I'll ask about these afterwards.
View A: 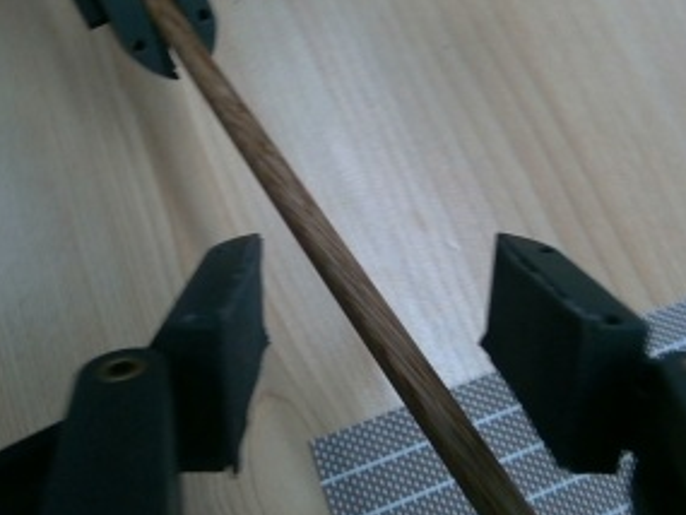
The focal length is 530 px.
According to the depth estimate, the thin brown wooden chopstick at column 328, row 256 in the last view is 10.8 centimetres from the camera.
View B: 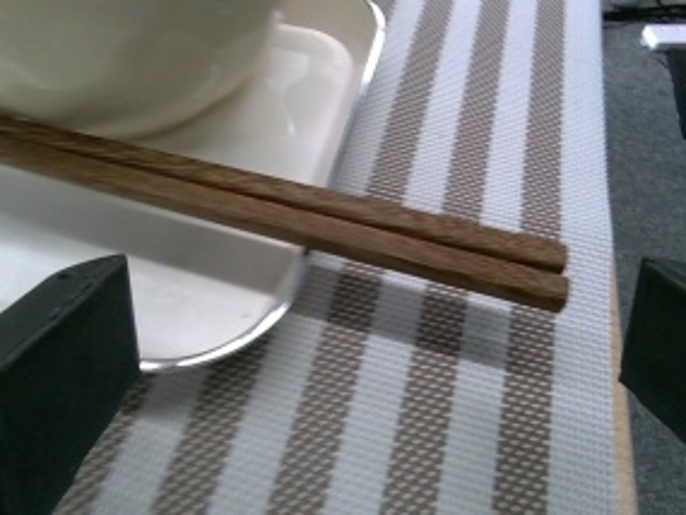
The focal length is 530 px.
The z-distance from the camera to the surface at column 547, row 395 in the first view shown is 8.1 centimetres.
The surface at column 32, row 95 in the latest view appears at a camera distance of 11.9 centimetres.
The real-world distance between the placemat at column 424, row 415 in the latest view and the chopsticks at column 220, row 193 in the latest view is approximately 6.9 centimetres.
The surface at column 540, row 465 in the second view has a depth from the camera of 11.7 centimetres.
